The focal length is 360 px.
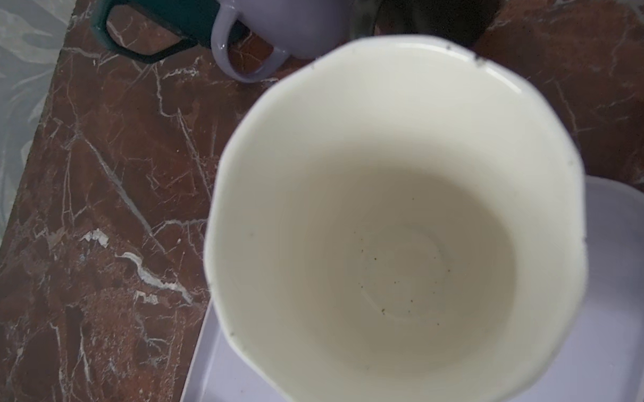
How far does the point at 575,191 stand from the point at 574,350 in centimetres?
14.5

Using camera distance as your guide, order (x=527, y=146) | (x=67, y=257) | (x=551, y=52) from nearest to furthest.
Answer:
(x=527, y=146) < (x=551, y=52) < (x=67, y=257)

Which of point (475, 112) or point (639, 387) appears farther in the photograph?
point (639, 387)

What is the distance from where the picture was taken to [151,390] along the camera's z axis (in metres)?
0.331

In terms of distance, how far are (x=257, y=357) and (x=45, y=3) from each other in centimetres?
69.5

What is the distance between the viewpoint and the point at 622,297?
0.157 m

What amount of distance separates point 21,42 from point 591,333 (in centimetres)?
73.8

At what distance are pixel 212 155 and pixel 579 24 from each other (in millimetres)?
294

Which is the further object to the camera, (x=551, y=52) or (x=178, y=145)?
(x=178, y=145)

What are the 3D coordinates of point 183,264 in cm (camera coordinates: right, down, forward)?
(-12.3, 5.5, 33.9)

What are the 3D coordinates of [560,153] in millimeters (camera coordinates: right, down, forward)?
(50, -9, 70)

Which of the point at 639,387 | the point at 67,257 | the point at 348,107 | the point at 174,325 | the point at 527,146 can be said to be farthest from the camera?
the point at 67,257

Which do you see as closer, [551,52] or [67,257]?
[551,52]

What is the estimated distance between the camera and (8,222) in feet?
1.790

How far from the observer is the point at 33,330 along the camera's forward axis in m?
0.459

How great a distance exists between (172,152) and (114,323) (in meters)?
0.170

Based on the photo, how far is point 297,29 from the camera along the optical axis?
0.262 metres

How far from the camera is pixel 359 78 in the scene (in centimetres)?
9.1

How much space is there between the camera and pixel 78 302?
1.372ft

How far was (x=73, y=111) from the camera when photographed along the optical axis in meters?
0.501

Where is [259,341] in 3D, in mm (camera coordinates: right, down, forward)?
(-14, 30, 83)

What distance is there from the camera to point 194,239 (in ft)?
1.108

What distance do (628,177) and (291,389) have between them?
19.6 cm
